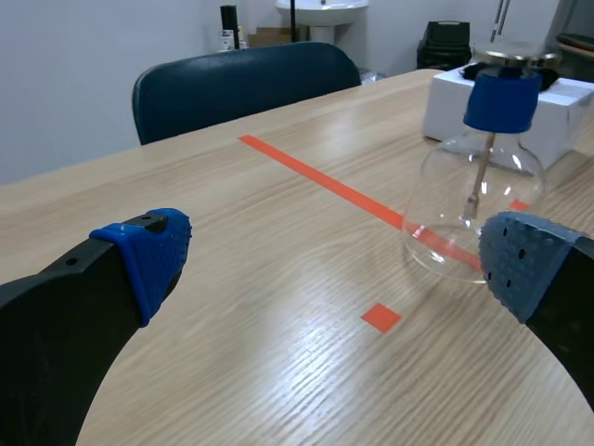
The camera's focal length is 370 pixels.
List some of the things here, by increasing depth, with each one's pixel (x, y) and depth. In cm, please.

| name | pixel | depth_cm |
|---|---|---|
| orange tape | [517, 204] | 23.0 |
| orange tape | [380, 317] | 24.6 |
| clear glass jar | [438, 232] | 25.1 |
| orange tape | [444, 246] | 25.3 |
| white box | [561, 111] | 36.5 |
| dark blue chair | [171, 99] | 50.6 |
| cardboard box | [264, 36] | 205.0 |

